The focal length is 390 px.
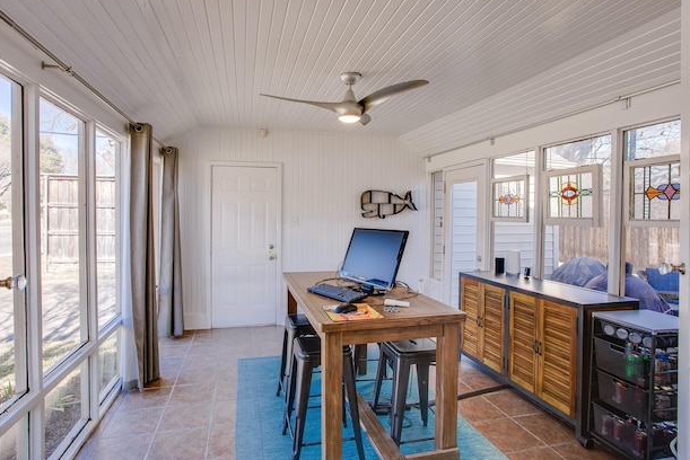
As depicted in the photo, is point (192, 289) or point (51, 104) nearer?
point (51, 104)

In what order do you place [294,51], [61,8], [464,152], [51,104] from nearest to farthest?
[61,8] < [51,104] < [294,51] < [464,152]

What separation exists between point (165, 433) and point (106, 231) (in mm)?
1536

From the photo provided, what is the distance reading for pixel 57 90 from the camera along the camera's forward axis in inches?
80.3

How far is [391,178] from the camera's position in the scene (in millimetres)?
5256

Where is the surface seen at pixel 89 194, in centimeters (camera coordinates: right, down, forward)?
(-164, -23, 251)

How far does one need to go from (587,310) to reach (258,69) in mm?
2733

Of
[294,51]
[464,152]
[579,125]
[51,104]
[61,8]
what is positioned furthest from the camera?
[464,152]

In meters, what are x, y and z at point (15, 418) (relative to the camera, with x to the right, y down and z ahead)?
(-1.44, 0.82, 1.71)

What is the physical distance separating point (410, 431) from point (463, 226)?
2689mm

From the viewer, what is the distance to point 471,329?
3.52m

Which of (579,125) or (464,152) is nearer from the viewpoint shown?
(579,125)

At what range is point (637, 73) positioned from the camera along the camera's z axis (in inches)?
94.1

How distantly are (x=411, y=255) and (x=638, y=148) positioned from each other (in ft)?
9.98

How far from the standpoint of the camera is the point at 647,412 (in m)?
2.01

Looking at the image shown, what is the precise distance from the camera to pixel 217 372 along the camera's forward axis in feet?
11.4

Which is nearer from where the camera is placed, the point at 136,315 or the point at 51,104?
the point at 51,104

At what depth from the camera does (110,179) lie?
9.89 ft

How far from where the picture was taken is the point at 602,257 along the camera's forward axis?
2919mm

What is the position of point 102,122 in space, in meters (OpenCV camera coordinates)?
(-1.64, -0.73, 2.65)

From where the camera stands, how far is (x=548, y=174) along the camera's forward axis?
132 inches

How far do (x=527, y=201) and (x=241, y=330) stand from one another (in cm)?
348

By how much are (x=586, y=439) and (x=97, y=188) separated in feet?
11.8
